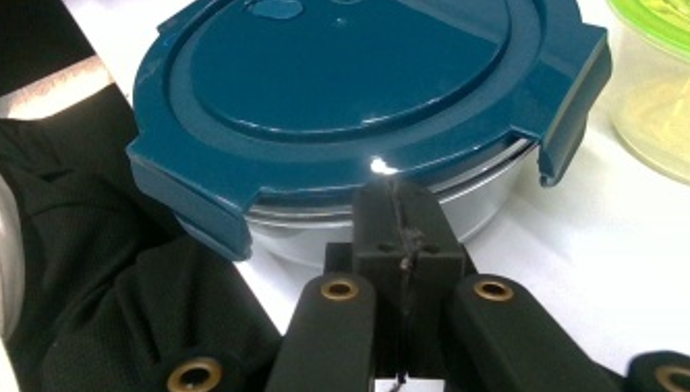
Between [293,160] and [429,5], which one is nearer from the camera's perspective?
[293,160]

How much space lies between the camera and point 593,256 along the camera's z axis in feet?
0.518

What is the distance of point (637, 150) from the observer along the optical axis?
0.179 m

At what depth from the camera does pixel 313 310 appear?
68mm

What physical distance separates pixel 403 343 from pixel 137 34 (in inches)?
12.93

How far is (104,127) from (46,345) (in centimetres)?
19.3

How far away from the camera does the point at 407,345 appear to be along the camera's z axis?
0.078 meters

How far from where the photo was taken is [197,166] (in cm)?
10.3

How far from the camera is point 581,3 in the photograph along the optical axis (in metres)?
0.255

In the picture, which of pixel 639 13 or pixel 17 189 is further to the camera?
pixel 17 189

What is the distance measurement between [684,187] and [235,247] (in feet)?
0.550

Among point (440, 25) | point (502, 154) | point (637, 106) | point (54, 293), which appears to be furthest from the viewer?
point (54, 293)

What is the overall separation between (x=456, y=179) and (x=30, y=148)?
37.3 centimetres

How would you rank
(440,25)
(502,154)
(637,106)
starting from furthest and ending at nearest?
(637,106) > (440,25) > (502,154)

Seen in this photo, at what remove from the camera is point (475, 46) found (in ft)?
0.386

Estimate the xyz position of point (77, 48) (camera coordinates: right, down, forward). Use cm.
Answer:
(-79.7, -43.9, 133.6)

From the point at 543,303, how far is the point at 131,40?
0.315 metres

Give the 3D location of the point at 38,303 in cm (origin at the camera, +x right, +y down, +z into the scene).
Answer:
(-16.8, 5.9, 24.4)

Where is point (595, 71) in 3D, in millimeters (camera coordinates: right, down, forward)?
(61, -30, 110)

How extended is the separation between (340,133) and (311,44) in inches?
1.97

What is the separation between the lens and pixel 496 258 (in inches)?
6.47

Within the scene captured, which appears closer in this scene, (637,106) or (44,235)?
(637,106)

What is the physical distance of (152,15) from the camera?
34.2cm
